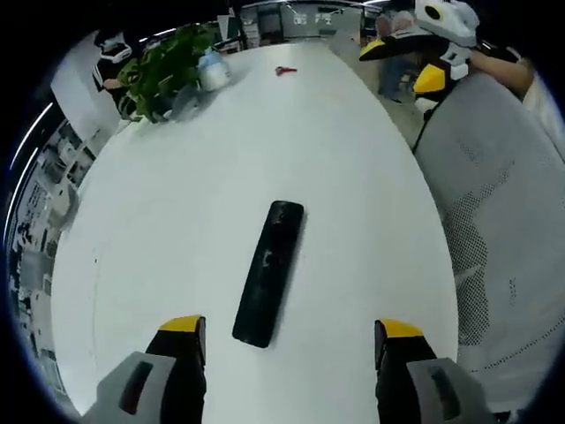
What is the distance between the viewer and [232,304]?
0.175 metres

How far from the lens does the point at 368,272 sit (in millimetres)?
178

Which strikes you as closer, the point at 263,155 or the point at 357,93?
the point at 263,155

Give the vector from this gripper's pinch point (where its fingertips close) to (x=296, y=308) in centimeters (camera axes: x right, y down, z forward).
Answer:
(0.6, 2.8, 4.5)

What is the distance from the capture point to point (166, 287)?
0.612 ft

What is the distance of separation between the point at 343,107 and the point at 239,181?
266mm

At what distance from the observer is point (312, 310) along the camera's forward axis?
16.7cm

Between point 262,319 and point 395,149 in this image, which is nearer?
point 262,319

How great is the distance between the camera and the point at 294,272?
7.31 inches

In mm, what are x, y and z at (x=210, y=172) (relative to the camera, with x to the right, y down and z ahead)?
(-128, -85, 261)

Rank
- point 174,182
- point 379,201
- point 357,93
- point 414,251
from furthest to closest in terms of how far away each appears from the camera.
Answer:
point 357,93 > point 174,182 > point 379,201 > point 414,251

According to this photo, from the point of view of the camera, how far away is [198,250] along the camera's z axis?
20.5 centimetres

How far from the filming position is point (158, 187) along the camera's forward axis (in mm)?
265

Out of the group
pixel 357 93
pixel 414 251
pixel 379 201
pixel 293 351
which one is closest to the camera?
pixel 293 351

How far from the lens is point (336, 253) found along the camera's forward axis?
190 millimetres

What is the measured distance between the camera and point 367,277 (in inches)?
6.92

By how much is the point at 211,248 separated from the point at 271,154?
161 mm

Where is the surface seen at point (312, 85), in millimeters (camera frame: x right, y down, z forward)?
(52, -371, 380)

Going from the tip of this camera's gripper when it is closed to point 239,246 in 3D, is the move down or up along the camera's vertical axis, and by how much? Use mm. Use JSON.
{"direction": "up", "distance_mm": 29}

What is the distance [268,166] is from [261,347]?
224 mm

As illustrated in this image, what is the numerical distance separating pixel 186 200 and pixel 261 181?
0.384 ft

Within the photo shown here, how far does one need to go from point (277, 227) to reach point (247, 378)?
16.3cm

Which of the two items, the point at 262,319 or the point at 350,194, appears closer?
the point at 262,319

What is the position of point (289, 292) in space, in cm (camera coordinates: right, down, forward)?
(-0.4, 6.4, 17.7)

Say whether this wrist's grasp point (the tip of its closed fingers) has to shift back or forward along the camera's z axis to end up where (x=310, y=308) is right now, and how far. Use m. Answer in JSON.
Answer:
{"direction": "forward", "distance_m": 0.044}

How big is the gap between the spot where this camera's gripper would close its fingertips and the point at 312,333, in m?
0.064

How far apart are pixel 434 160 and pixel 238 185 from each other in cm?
30.1
